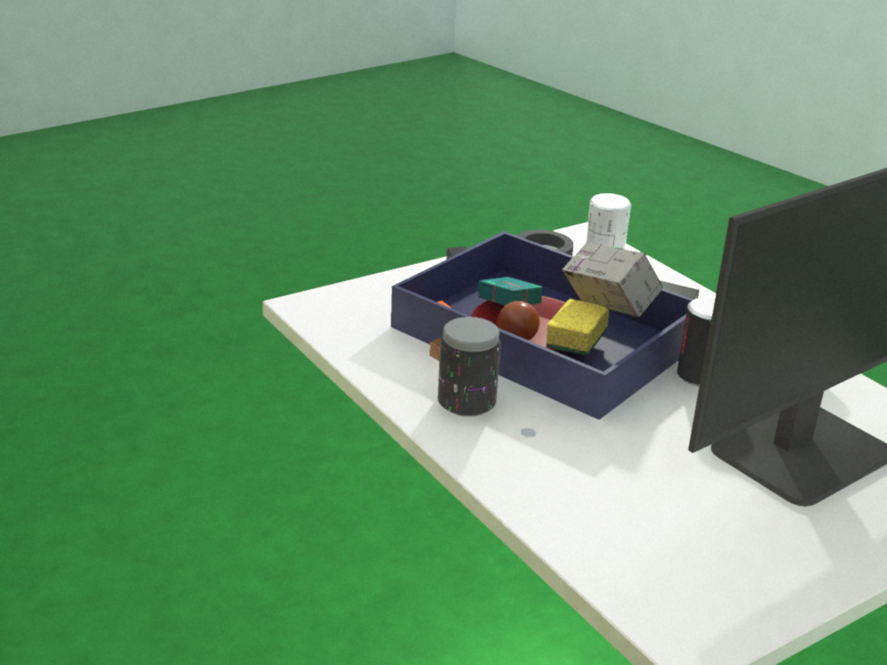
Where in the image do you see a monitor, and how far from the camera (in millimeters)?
(797, 339), 1444 millimeters

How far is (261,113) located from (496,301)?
143.57 inches

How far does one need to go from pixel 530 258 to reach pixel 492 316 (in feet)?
0.581

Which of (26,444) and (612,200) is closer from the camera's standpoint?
(612,200)

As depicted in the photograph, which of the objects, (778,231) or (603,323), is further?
(603,323)

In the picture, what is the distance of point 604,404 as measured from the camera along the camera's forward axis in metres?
1.639

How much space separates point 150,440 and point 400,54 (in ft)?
11.932

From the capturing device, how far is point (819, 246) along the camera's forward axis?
1383 mm

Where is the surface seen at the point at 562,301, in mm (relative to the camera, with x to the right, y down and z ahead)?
(199, -51, 1911)

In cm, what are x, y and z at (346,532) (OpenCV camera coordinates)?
(-22.4, 46.5, 265.4)

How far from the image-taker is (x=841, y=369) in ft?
5.086

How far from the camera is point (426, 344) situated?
1814 millimetres

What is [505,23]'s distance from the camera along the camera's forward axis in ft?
19.526

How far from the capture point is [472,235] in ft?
13.669

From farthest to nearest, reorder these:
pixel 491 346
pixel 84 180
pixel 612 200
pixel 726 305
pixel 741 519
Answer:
pixel 84 180 > pixel 612 200 > pixel 491 346 > pixel 741 519 > pixel 726 305

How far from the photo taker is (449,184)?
15.053ft

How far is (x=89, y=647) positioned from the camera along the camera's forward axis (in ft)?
7.559

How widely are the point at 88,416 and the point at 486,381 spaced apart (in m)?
1.740

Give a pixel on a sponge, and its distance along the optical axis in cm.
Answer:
[577,327], 174.2 cm
